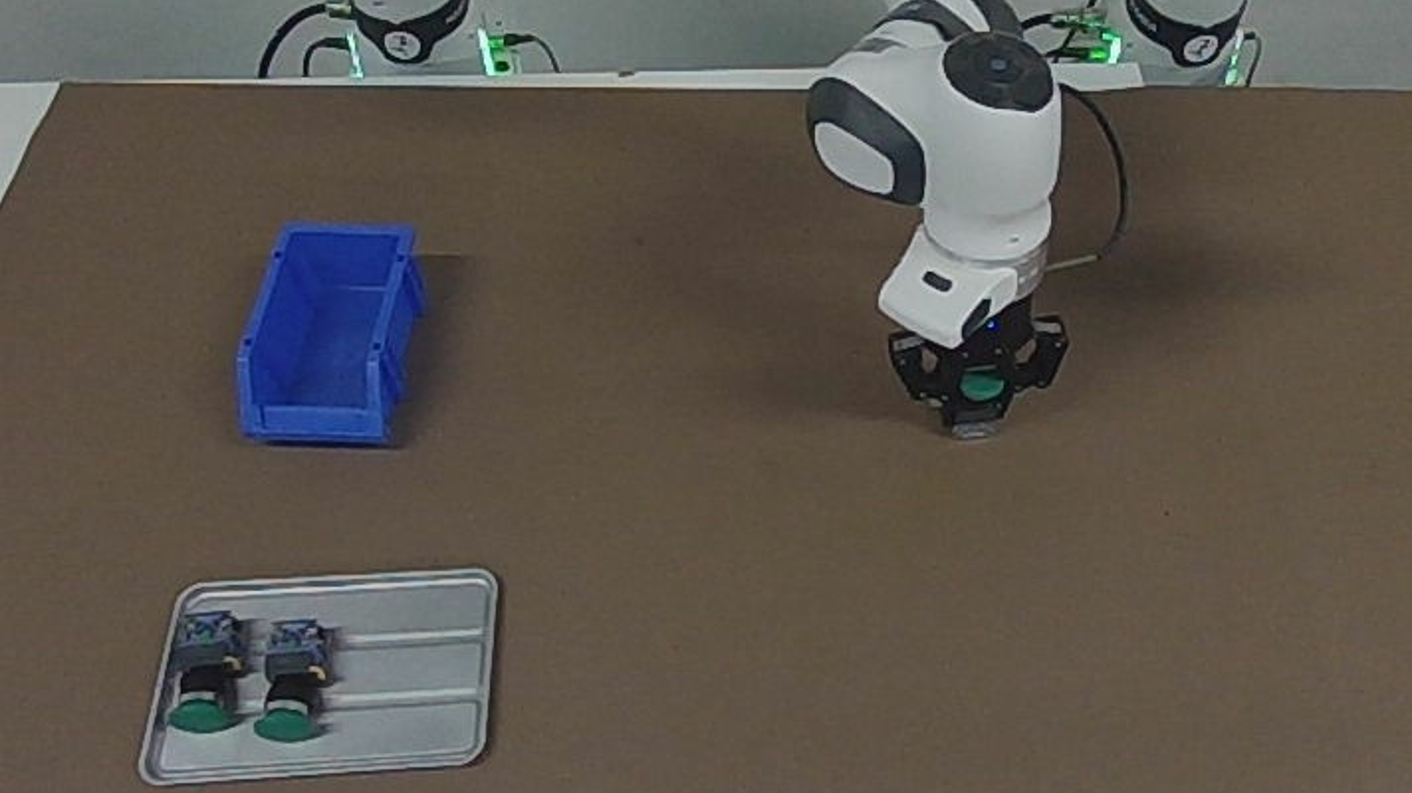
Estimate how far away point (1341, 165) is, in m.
1.19
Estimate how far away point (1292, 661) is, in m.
0.90
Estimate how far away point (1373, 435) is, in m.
1.01
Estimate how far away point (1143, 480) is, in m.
0.99
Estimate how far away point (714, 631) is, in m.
0.91
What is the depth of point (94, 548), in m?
0.94
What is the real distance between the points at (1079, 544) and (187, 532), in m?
0.69
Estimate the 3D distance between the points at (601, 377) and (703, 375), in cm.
8.6
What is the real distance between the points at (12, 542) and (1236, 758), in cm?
92.6
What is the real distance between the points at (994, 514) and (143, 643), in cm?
64.3
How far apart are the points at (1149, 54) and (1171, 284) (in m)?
0.35
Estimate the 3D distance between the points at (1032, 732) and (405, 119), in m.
0.82
